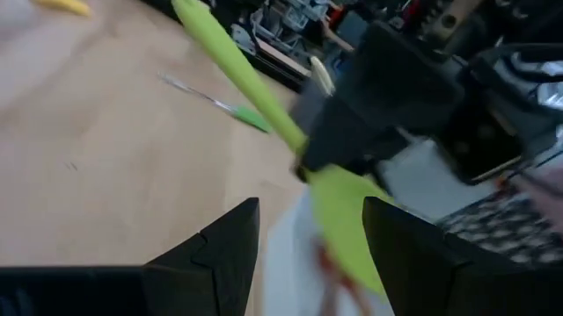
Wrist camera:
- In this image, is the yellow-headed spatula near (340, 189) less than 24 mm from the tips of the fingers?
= No.
